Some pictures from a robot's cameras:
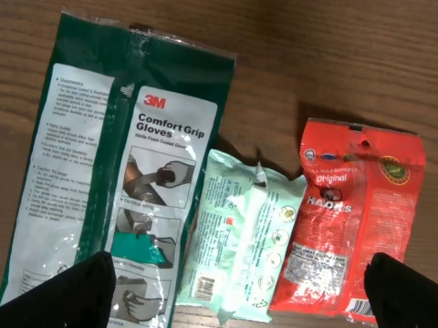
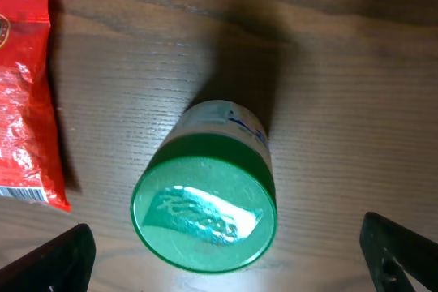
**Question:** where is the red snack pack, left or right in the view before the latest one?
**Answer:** right

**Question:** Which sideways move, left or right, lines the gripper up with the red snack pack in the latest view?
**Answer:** left

